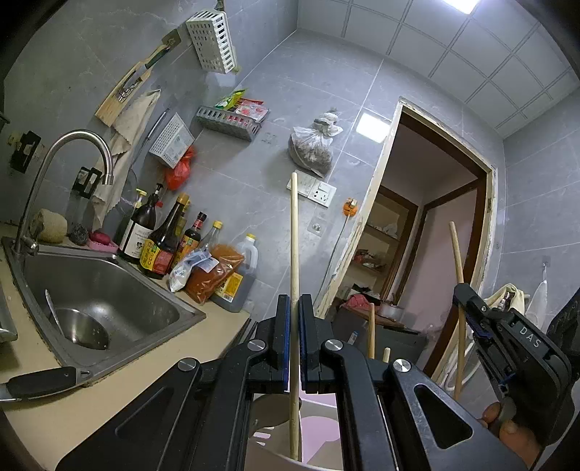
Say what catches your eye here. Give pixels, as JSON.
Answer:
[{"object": "tap", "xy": [89, 135]}, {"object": "steel sink", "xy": [91, 290]}, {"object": "black knife handle", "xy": [40, 380]}, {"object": "pale wooden chopstick", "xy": [294, 236]}, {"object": "white holder", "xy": [276, 458]}]

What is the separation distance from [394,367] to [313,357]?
0.099ft

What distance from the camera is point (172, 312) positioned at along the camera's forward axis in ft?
1.54

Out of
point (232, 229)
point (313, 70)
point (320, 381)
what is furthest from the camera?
point (313, 70)

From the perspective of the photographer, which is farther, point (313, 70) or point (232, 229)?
point (313, 70)

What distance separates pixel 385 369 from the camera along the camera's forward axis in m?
0.07

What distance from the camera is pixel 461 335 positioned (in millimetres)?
141

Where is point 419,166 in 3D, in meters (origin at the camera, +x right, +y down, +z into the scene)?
(1.220, -0.748, 1.777)

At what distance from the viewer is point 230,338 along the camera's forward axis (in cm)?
46.3

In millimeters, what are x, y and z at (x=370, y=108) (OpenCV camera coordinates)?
(375, -643, 862)

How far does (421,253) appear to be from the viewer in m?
1.76

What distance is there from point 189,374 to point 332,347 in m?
0.05

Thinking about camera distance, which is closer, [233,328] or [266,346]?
[266,346]

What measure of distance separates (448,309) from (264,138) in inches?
54.97

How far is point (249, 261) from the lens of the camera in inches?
27.22

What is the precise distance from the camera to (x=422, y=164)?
1720 millimetres

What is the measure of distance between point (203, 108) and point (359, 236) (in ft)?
2.63

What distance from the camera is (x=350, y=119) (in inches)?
33.37
